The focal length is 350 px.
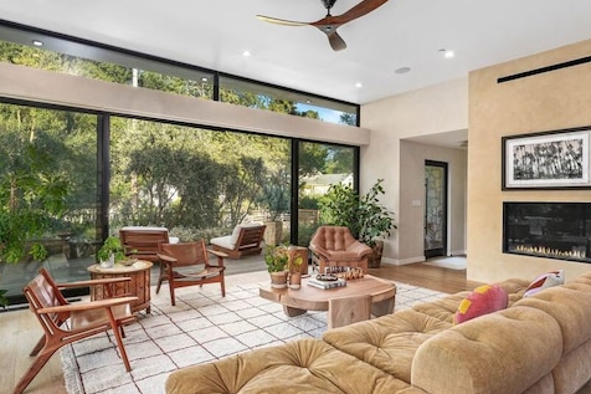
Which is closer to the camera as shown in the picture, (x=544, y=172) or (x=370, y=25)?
(x=370, y=25)

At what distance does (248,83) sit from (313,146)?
1.73 m

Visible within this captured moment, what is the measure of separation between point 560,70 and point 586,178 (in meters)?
1.38

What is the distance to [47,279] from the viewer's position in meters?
2.57

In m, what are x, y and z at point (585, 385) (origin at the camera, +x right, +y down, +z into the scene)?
(1.94, 1.27, 2.52)

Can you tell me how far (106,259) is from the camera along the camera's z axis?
3365 mm

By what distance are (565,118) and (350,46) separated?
9.24 feet

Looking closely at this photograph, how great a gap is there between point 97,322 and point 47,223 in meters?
1.45

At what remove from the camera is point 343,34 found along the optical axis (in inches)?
164

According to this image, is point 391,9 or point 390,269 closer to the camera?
point 391,9

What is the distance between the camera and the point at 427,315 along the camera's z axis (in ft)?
8.15

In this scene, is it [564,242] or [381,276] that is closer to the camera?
[564,242]

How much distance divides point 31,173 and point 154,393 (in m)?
2.76

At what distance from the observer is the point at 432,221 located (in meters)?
7.78

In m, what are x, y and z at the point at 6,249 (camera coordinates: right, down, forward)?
(-2.65, 0.48, 2.99)

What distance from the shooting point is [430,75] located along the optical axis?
5651 mm

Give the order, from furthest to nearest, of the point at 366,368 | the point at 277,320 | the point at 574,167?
the point at 574,167
the point at 277,320
the point at 366,368

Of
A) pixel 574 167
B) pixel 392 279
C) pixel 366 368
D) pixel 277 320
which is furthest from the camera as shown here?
pixel 392 279

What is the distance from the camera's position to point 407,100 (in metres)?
6.51

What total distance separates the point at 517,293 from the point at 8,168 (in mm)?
5083

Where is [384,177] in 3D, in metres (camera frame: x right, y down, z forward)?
(1.70, -0.39, 6.98)

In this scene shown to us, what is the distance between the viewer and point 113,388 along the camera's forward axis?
7.17 feet

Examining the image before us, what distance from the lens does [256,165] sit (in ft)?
19.3
